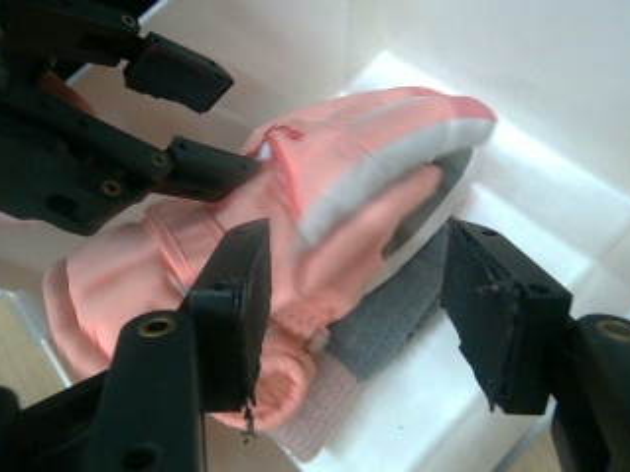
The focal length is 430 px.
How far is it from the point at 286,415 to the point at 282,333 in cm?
3.6

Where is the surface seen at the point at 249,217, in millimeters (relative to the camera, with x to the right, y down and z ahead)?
(-26, -7, 171)

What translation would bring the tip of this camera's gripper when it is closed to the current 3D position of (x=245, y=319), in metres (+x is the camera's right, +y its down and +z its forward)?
(-0.021, 0.008, -0.038)

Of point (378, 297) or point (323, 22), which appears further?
point (323, 22)

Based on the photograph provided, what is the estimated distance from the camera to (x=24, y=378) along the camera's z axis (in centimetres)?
29.9

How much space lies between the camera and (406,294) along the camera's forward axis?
23.5 centimetres

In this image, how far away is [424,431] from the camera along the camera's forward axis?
22.9cm

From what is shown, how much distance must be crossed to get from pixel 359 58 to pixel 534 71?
0.124 meters

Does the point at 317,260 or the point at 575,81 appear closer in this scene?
the point at 317,260

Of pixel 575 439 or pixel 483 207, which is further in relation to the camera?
pixel 483 207

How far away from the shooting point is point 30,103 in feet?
0.369

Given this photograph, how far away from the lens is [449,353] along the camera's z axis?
0.240 meters

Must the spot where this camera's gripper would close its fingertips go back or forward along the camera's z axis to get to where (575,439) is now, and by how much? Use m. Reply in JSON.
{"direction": "back", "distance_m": 0.047}

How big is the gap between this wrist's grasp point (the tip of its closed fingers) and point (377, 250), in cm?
7.6

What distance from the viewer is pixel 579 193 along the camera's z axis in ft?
0.845

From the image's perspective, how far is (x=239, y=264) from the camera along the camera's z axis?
0.080m

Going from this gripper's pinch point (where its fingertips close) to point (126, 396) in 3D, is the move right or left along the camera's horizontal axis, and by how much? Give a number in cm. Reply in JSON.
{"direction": "left", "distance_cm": 3.2}

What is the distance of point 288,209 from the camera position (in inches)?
6.70

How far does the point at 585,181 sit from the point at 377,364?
0.557 ft

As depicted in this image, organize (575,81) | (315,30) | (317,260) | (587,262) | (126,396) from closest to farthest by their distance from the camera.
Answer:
(126,396), (317,260), (575,81), (587,262), (315,30)

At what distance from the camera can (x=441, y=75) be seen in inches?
11.60

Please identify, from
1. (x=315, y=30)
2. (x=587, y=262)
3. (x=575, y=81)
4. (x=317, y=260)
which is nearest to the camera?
(x=317, y=260)

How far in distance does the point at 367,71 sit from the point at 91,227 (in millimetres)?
254

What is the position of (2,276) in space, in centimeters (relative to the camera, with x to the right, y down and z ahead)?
(-15.1, 2.0, 20.6)

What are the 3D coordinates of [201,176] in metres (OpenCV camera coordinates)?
(-0.041, -0.022, 0.157)

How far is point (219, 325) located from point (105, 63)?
14.2 cm

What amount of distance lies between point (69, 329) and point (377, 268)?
0.428 ft
